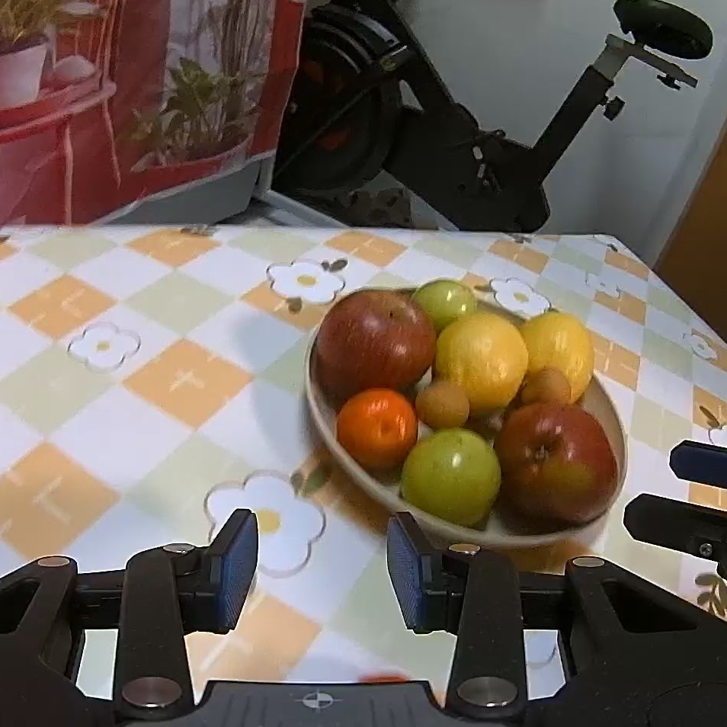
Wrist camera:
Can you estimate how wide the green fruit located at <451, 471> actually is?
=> Roughly 4.5 centimetres.
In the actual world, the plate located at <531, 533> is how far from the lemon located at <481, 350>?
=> Roughly 10.0 centimetres.
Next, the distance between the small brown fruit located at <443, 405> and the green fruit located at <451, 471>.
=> Roughly 3.7 centimetres.
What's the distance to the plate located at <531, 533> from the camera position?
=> Roughly 27.0 centimetres.
